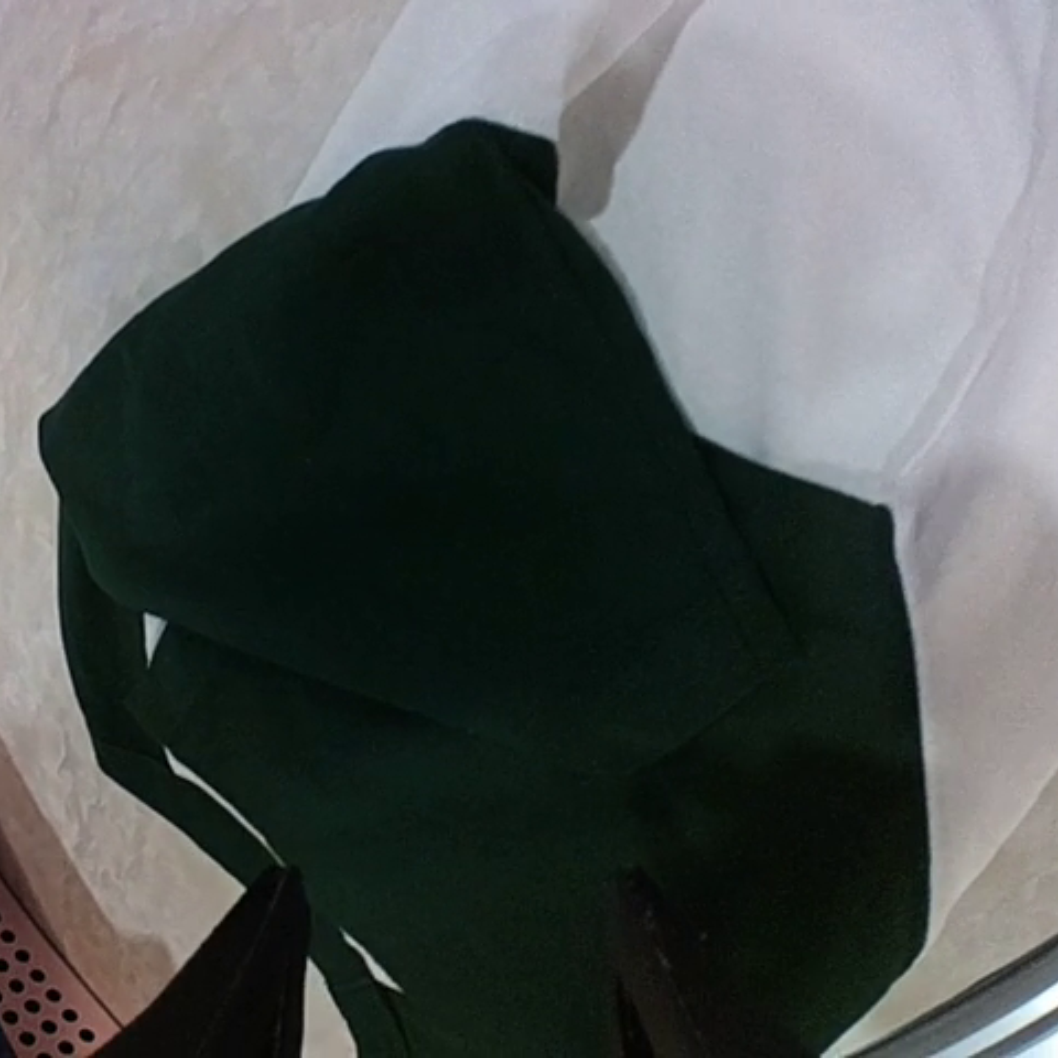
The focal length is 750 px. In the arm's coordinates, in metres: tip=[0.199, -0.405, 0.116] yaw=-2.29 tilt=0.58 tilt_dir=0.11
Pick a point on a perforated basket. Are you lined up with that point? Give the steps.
Perforated basket: pixel (51, 1019)
Going straight down, the gripper lands at: (621, 714)
Error right in the picture ≈ -0.279 m
Error up in the picture ≈ -0.228 m
Picture right, in the arm's axes = (cos(yaw), sin(yaw)) = (cos(-2.29), sin(-2.29)) = (-0.659, -0.752)
Picture up, in the arm's axes = (-sin(yaw), cos(yaw)) = (0.752, -0.659)
Move = error right * picture right + error up * picture up = -0.279 * (-0.659, -0.752) + (-0.228) * (0.752, -0.659) = (0.012, 0.360) m
Goal = tip + move = (0.199, -0.405) + (0.012, 0.360) = (0.211, -0.045) m
Distance to move = sqrt(0.012^2 + 0.360^2) = 0.360 m
Lined up (within 0.02 m)? 0.360 >= 0.02, so no
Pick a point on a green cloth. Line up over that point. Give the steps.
Green cloth: pixel (508, 644)
Going straight down, the gripper lands at: (621, 714)
Error right in the picture ≈ -0.031 m
Error up in the picture ≈ 0.016 m
Picture right, in the arm's axes = (cos(yaw), sin(yaw)) = (cos(-2.29), sin(-2.29)) = (-0.659, -0.752)
Picture up, in the arm's axes = (-sin(yaw), cos(yaw)) = (0.752, -0.659)
Move = error right * picture right + error up * picture up = -0.031 * (-0.659, -0.752) + 0.016 * (0.752, -0.659) = (0.032, 0.013) m
Goal = tip + move = (0.199, -0.405) + (0.032, 0.013) = (0.231, -0.392) m
Distance to move = sqrt(0.032^2 + 0.013^2) = 0.035 m
Lined up before the move (within 0.02 m)? 0.035 >= 0.02, so no
